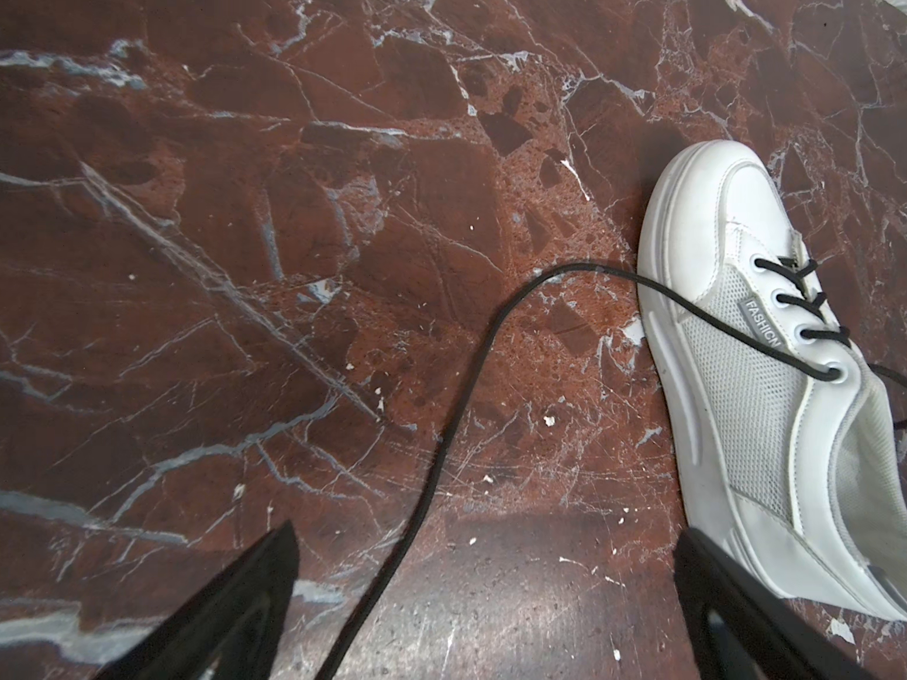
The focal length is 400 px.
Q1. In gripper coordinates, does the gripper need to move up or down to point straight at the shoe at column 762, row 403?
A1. Go down.

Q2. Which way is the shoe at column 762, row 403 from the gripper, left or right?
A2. Right, that's it.

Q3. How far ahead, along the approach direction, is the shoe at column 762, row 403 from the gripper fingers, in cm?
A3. Roughly 9.2 centimeters ahead of the tips.

